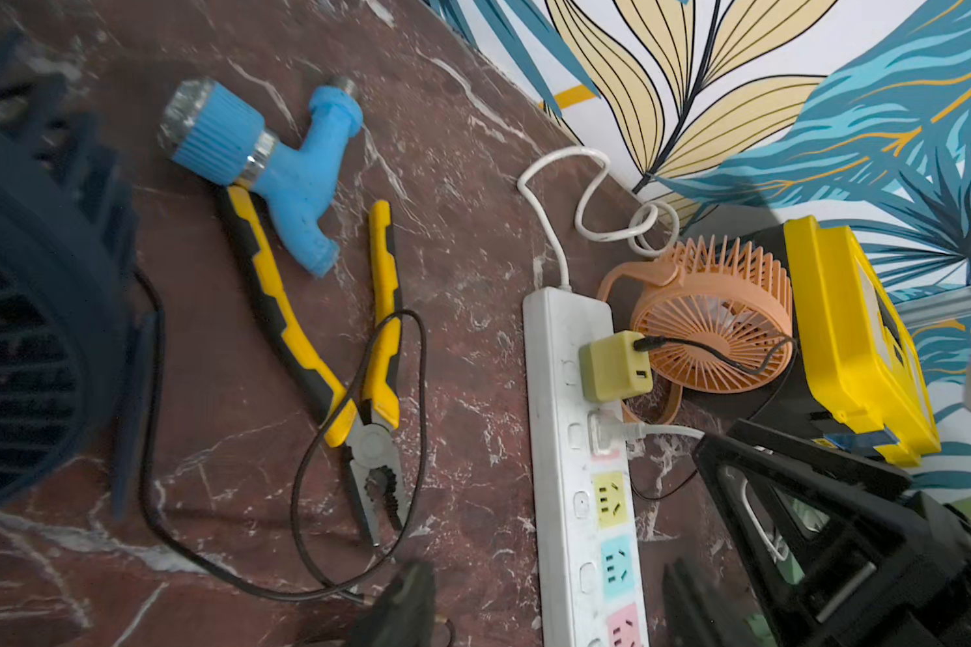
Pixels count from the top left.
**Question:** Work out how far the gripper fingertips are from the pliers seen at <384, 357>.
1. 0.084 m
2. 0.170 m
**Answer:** 2

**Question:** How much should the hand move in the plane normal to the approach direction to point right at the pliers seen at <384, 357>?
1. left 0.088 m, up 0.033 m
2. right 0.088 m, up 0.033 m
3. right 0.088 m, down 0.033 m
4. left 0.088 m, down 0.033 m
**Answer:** 4

